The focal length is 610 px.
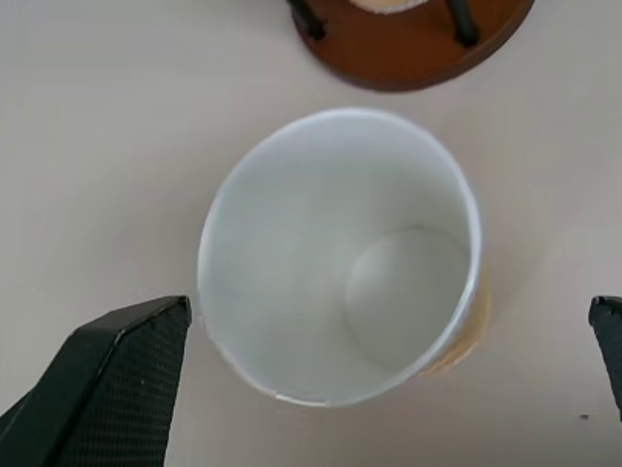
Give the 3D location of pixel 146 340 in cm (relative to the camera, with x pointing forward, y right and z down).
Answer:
(8.3, -2.3, 1.5)

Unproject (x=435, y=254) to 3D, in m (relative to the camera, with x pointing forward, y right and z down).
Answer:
(0.222, 0.046, 0.008)

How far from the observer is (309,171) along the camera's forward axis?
0.596 feet

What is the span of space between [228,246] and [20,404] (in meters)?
0.102

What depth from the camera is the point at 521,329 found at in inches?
8.13

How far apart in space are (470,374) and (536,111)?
0.327ft

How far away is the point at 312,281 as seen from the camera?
0.210m

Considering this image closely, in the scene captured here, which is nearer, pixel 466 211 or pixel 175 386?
pixel 175 386

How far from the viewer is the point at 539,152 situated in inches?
8.65

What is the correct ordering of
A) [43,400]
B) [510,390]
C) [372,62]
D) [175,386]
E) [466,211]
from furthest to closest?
[372,62], [510,390], [466,211], [175,386], [43,400]

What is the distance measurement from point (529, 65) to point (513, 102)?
1.5cm

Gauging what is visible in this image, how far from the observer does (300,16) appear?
0.847ft

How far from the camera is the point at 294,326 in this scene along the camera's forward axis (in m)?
0.191

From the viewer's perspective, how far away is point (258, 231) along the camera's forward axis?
0.592 ft

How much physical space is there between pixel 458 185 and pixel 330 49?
12.4 centimetres

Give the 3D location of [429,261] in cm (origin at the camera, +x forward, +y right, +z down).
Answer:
(22.2, 4.4, 1.1)

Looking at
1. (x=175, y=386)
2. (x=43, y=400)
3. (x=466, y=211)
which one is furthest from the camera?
(x=466, y=211)

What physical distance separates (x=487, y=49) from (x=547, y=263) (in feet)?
0.279

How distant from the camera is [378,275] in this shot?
0.754 ft

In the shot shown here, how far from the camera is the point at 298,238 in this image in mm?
199

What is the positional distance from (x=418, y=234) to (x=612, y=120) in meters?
0.078

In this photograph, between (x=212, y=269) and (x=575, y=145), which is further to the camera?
(x=575, y=145)
